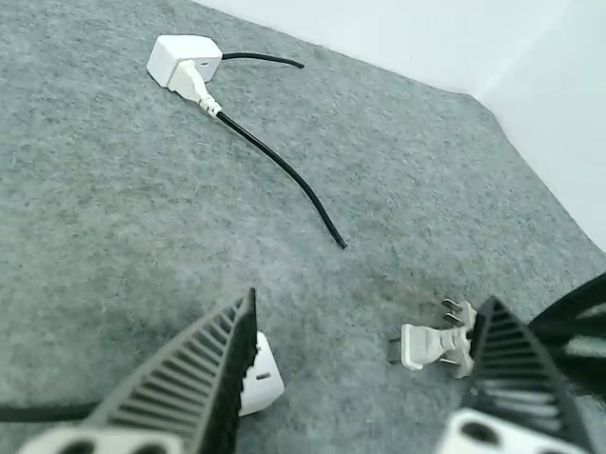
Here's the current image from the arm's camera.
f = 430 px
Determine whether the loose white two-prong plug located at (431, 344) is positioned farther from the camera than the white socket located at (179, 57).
no

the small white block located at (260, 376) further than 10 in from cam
no

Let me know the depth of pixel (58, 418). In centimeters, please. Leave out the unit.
15.1

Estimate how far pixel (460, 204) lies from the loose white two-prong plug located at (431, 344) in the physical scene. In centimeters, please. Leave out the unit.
23.4

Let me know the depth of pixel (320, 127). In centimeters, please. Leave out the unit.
38.5

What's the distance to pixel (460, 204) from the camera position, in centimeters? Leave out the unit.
44.3

